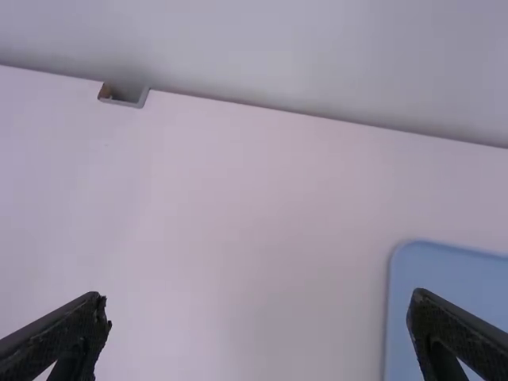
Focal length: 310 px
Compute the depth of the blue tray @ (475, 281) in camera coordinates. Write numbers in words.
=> Thirteen inches
